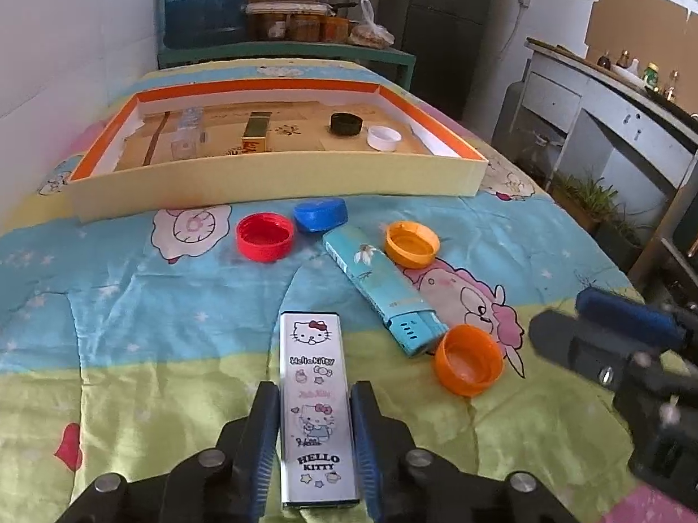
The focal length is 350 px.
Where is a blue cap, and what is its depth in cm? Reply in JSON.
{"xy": [321, 216], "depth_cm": 18.5}
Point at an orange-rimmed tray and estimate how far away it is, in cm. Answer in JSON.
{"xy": [276, 187], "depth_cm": 21.1}
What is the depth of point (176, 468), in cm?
7.3
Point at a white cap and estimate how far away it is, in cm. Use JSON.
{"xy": [384, 138], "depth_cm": 29.2}
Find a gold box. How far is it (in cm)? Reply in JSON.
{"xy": [256, 133], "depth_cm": 24.7}
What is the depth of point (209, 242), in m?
0.186
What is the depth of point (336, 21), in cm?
84.9
